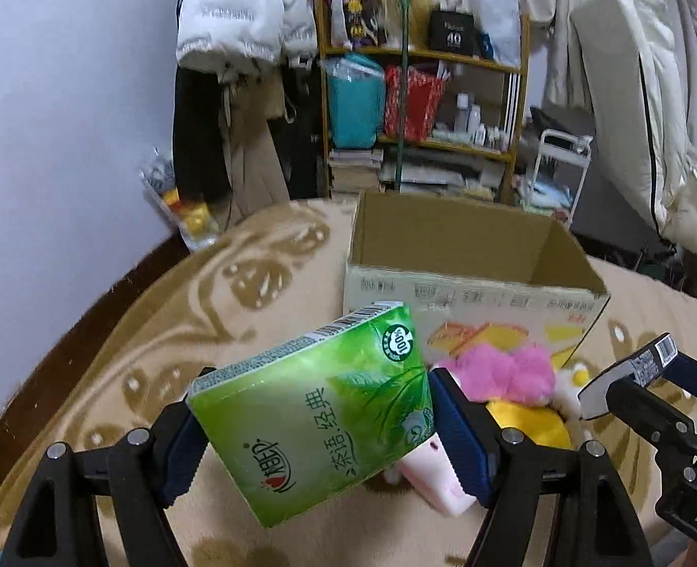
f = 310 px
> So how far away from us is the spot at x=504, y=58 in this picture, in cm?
It's about 75.0 cm away.
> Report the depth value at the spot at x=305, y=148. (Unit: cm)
Around 113.6 cm.
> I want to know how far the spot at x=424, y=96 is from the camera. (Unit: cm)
The camera is 89.2 cm from the spot at x=424, y=96.
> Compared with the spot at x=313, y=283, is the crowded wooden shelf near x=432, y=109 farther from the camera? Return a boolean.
true
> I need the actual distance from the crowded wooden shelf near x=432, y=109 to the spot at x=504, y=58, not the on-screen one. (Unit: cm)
Best guess: 33.8 cm.
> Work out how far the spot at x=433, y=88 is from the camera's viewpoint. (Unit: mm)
It's about 872 mm away.
